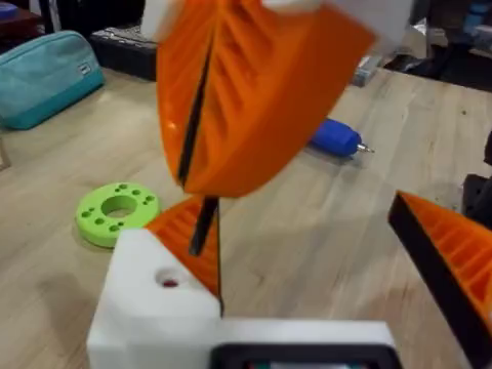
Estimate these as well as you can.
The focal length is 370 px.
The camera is 28.8 cm above the table.
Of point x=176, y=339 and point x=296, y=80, point x=176, y=339 is lower.
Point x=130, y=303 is 19.0 cm above the table.
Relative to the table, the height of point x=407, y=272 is 0.0 cm.
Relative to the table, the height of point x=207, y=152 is 23.6 cm.
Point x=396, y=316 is 0.0 cm above the table.
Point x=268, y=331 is 19.8 cm above the table.
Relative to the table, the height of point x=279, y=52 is 26.3 cm.
